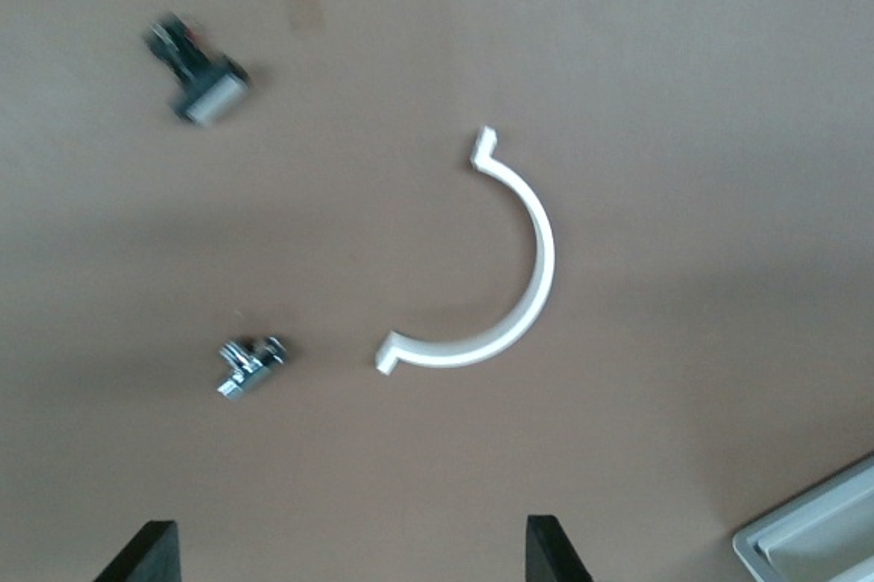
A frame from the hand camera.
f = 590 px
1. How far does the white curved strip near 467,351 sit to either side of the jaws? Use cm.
6.8 right
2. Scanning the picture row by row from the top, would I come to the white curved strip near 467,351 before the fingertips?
Yes.
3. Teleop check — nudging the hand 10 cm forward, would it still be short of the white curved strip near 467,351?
Yes.
